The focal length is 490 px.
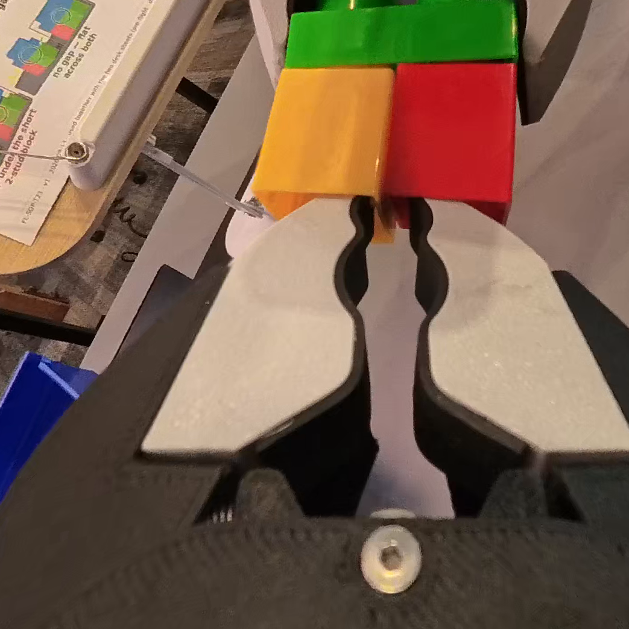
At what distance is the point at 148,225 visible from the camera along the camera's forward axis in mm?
2428

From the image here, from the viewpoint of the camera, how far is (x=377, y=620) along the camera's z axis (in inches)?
2.01

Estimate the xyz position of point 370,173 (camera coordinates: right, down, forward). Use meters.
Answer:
(0.014, -0.034, 0.110)

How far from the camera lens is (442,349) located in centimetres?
7.7

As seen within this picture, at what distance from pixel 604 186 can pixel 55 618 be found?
27.1 cm

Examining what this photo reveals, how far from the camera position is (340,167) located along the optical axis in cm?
11.3

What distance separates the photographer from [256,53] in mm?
554

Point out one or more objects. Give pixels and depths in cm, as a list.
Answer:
- orange block (325, 137): 11.6 cm
- red block (450, 131): 10.9 cm
- green two-stud block (400, 37): 11.5 cm

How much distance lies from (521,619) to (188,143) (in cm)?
261.3

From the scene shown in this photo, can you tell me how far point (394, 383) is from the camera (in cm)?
30.4

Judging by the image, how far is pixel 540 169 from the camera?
26.3 cm

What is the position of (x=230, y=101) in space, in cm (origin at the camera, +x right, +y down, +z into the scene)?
(-9.8, -25.8, 56.4)

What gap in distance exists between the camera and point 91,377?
428 millimetres

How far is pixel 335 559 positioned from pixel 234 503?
1.8cm
